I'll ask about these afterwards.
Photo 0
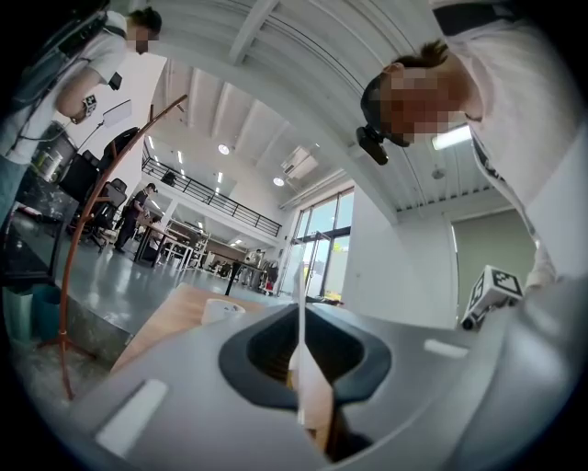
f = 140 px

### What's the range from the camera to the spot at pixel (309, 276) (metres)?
around 4.15 meters

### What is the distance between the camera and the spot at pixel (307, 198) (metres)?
around 5.86 meters

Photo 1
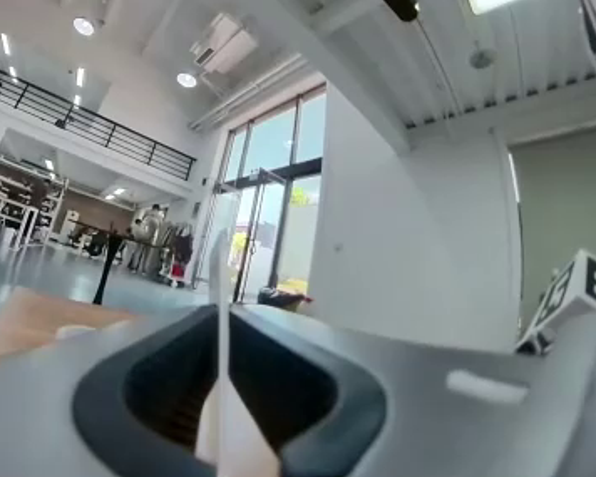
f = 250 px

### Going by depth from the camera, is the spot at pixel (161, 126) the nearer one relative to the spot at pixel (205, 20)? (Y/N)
N

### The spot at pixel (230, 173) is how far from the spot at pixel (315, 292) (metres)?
around 3.55 meters

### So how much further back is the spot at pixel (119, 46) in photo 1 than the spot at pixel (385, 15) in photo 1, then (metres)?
around 2.08 meters

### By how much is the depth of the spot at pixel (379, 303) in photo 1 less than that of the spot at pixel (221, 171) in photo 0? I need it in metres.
1.97 meters

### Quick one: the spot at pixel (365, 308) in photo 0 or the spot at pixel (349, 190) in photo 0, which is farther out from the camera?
the spot at pixel (349, 190) in photo 0

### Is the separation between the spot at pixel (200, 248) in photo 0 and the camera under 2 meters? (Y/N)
N

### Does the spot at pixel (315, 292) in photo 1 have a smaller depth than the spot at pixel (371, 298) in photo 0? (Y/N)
N

